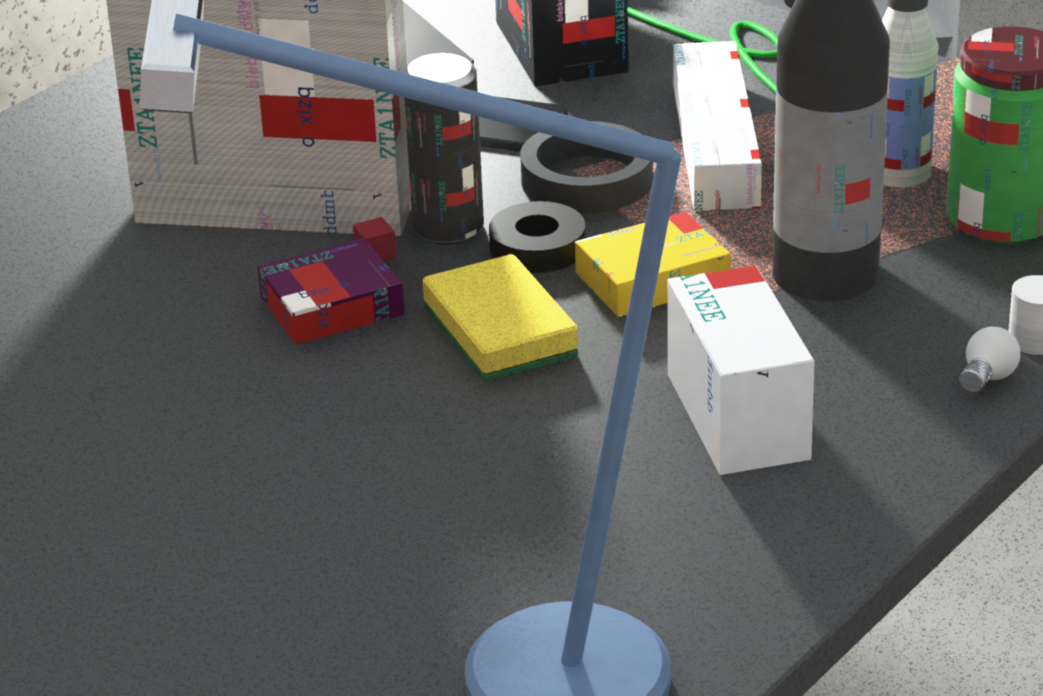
Q1. Quick check: width of the sponge at 499,318?
A1. 0.08 meters.

Q2. Could you tell me the width of the roll of tape at 537,235?
A2. 0.07 meters.

Q3. Looking at the box at 331,290, how wide is it?
A3. 0.09 meters.

Q4. Report the depth value at the can at 444,156.
A4. 1.90 meters.

Q5. What's the 3D distance the sponge at 499,318 to the roll of tape at 537,235?
A5. 0.16 meters.

